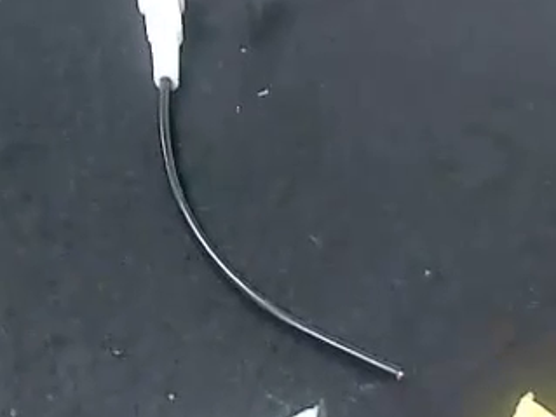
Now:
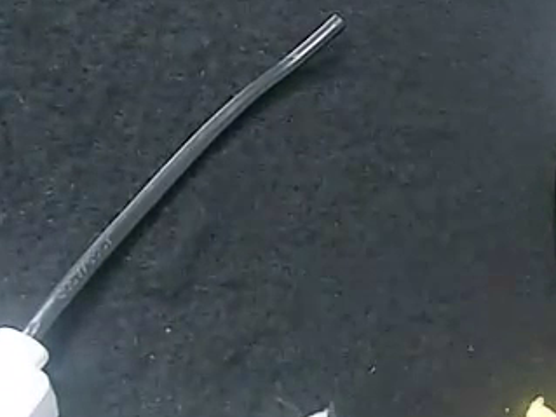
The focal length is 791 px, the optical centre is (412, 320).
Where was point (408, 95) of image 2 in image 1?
out of view
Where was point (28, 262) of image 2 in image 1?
out of view
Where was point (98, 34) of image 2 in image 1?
out of view
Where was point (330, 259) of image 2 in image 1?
out of view
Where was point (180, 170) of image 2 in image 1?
out of view
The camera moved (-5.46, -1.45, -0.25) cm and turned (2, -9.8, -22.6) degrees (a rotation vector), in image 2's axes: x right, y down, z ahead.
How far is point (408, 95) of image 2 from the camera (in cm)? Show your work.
Same point in image 1: out of view, so can't triangulate
Depth ≈ 25.0 cm
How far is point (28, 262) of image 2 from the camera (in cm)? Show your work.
Same point in image 1: out of view, so can't triangulate
Depth ≈ 17.6 cm
